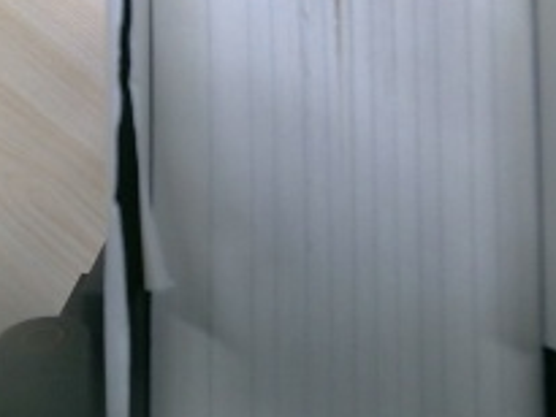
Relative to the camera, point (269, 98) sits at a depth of 7 cm.
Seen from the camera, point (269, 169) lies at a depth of 7 cm.
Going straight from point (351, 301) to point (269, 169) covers 2 cm.
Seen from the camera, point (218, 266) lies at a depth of 7 cm.
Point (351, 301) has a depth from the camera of 7 cm.
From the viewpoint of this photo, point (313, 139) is 7 cm away.
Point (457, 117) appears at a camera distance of 7 cm.
